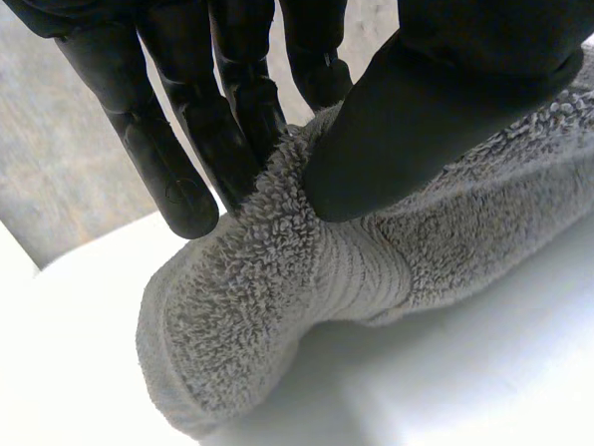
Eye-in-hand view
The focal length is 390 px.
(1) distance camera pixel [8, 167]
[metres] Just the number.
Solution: 0.594
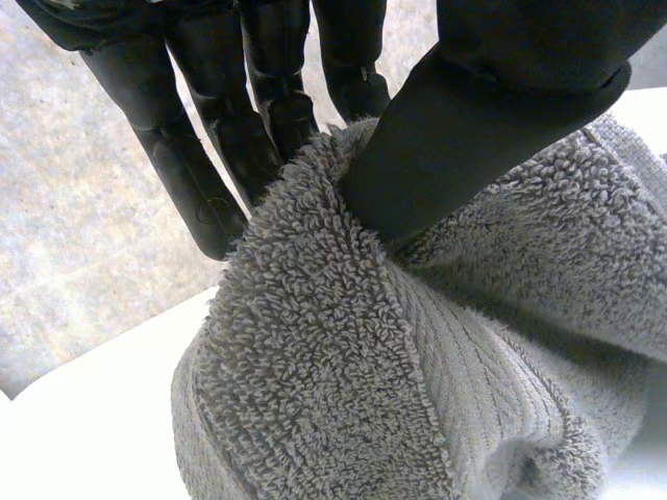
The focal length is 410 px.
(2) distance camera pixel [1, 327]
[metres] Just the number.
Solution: 0.588
